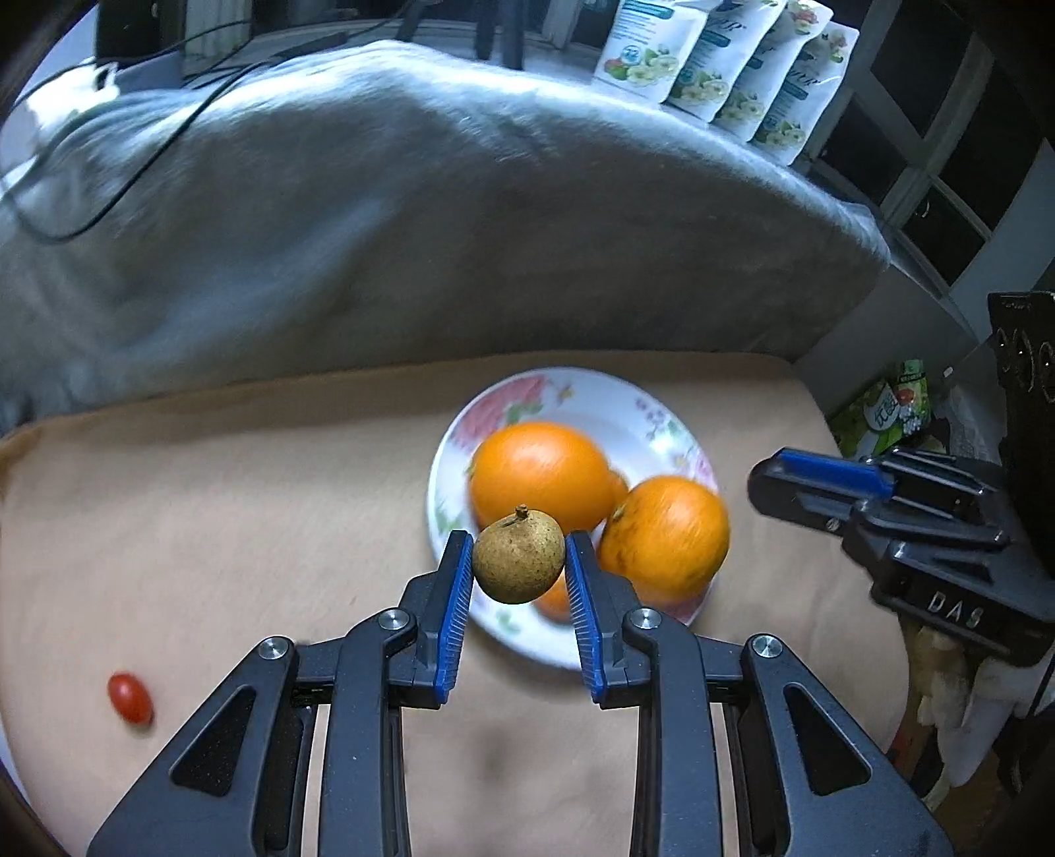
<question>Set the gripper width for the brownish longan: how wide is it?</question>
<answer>About 29 millimetres.</answer>
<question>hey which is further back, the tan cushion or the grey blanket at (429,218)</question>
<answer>The tan cushion is the more distant one.</answer>
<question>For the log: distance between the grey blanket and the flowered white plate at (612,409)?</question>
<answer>Looks like 168 millimetres.</answer>
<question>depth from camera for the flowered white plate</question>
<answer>Looks like 267 millimetres.</answer>
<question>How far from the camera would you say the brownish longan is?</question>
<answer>That's 109 millimetres.</answer>
